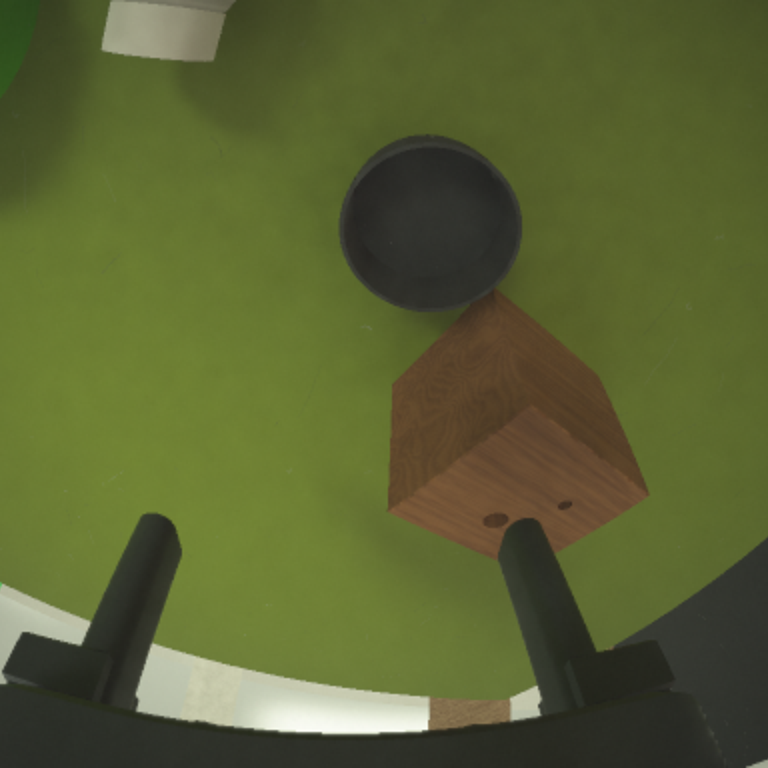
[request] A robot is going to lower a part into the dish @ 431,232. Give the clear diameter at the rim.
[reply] 4.8 cm
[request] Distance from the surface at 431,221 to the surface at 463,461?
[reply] 7.3 cm
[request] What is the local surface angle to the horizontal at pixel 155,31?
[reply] 19°
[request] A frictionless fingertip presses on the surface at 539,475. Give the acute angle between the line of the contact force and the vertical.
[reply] 0°
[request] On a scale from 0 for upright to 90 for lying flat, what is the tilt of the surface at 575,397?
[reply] 0°
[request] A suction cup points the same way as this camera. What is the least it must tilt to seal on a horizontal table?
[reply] 39°
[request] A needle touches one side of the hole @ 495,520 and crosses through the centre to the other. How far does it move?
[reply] 0.8 cm
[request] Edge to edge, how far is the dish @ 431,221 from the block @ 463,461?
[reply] 1.0 cm
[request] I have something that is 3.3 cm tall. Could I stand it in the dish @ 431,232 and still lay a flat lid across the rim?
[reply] Nope
